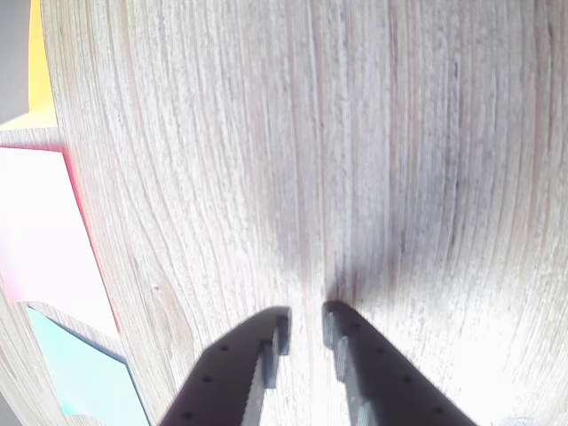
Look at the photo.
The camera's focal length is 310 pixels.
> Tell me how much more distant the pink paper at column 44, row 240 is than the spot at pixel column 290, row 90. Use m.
~0.083 meters
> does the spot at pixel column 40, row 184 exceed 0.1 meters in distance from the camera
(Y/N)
Y
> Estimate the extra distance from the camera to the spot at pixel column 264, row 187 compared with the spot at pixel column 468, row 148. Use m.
~0.028 meters
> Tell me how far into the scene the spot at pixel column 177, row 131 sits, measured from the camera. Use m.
~0.124 meters
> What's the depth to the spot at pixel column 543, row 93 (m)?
~0.081 meters
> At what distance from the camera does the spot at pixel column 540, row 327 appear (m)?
~0.105 meters
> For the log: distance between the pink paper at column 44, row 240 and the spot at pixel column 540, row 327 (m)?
~0.247 meters
